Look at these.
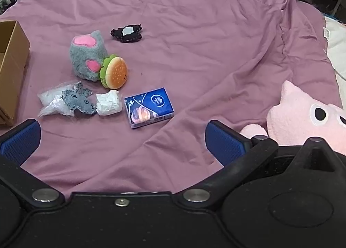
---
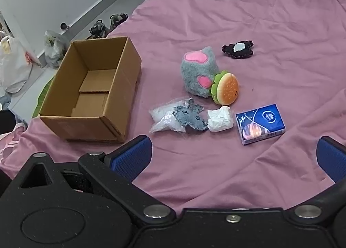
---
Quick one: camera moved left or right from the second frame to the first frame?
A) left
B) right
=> B
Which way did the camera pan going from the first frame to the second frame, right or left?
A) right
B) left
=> B
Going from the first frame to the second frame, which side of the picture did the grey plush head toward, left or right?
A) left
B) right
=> B
